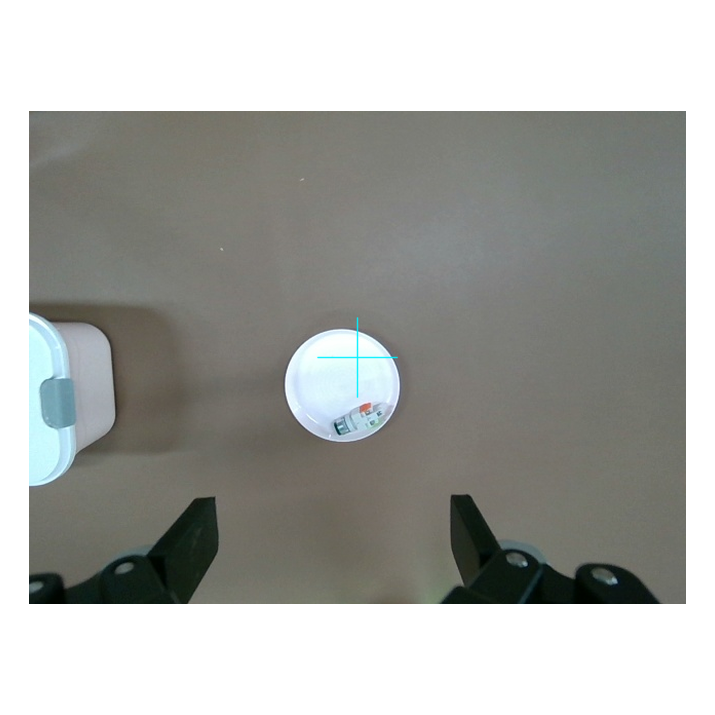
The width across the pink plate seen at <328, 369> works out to 19 cm.
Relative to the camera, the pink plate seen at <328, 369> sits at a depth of 65 cm.
